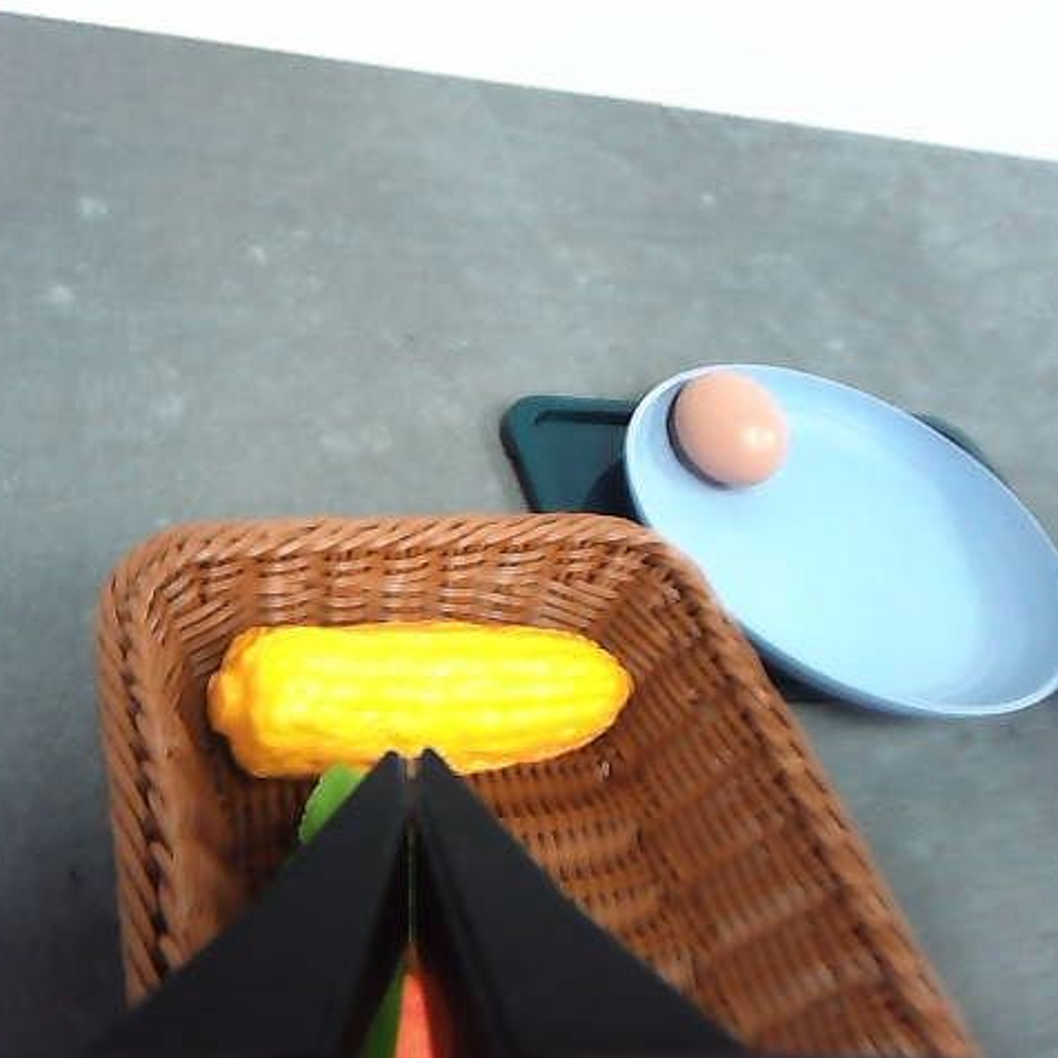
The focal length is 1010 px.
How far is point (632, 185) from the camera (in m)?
0.686
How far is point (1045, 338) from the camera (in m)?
0.697
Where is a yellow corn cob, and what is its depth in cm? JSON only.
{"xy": [303, 699], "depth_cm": 27.7}
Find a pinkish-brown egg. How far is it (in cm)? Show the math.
Position in the image: (730, 421)
Edges: (674, 428), (787, 428)
Size in the image = 787 - 674 = 113 px
Actual size ~ 5.0 cm
Depth = focal length * actual size / size in the image = 1010 * 5.0 / 113 = 44.7 cm
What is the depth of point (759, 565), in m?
0.451
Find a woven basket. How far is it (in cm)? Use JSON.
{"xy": [699, 832], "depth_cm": 31.5}
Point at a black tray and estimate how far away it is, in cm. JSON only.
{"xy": [561, 438], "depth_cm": 47.9}
